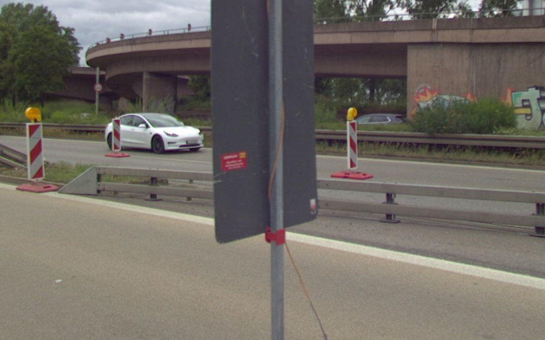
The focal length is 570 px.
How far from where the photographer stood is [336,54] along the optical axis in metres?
36.4

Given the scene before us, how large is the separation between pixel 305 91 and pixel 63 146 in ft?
132

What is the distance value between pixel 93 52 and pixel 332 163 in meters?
51.0

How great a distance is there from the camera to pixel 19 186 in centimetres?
1160

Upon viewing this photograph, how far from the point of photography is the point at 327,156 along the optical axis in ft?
61.7

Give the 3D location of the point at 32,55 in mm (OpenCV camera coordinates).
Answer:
(-30205, -14111, 70747)

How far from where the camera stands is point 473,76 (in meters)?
28.4

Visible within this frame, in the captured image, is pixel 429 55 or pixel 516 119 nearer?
pixel 516 119

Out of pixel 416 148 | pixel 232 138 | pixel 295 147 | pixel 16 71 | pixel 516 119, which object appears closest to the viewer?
pixel 516 119

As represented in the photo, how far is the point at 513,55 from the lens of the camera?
2704 centimetres

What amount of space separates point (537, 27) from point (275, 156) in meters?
15.2

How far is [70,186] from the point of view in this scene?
403 inches

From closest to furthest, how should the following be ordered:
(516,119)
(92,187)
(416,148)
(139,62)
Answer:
(92,187), (516,119), (416,148), (139,62)

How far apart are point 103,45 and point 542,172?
50.9m

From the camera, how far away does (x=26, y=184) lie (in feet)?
35.9

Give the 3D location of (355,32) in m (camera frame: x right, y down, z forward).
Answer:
(4.80, -7.77, 32.50)

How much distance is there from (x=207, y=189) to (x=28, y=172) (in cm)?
426

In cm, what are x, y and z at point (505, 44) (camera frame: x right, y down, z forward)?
(1128, -590, 2726)

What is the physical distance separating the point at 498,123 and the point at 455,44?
14.0 meters

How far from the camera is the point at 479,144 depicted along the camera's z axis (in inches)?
646

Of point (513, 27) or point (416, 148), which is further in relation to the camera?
point (513, 27)

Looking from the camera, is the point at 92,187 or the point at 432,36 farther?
the point at 432,36

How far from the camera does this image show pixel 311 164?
53.4 ft
